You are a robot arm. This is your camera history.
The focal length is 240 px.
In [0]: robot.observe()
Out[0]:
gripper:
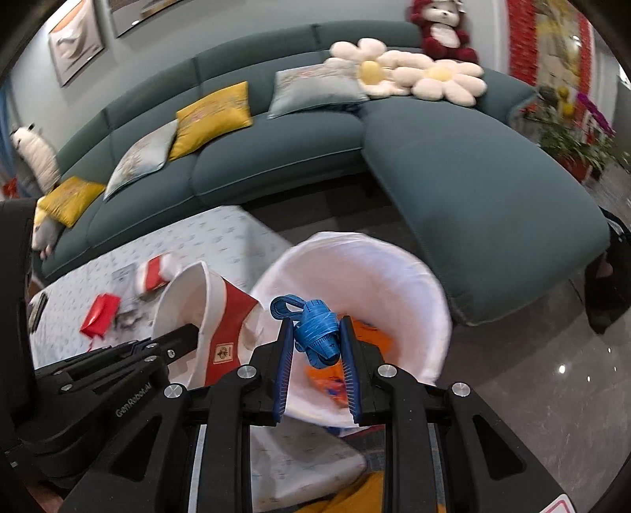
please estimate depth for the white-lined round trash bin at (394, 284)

0.361 metres.

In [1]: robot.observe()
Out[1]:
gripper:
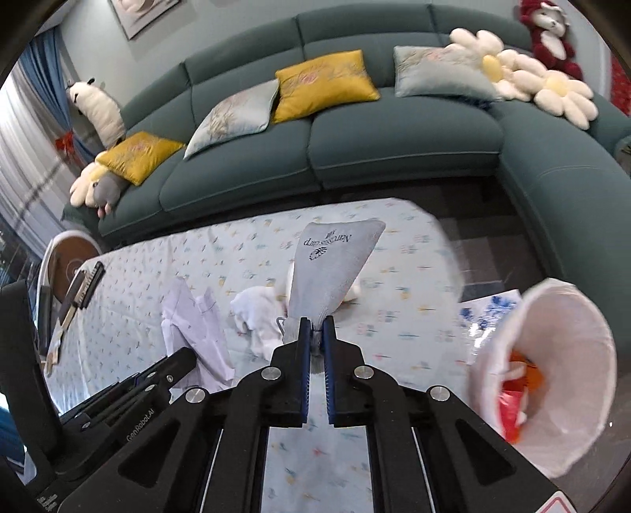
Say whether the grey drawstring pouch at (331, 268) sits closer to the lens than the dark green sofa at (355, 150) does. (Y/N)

Y.

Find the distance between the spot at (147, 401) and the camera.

0.086 metres.

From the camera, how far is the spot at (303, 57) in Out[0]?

1.015 metres.

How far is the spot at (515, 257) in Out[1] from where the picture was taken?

0.703 metres.

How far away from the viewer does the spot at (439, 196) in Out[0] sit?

0.498 metres.

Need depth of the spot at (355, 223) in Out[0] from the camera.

1.037 metres.

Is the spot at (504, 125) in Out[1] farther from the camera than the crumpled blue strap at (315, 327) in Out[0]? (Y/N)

Y.

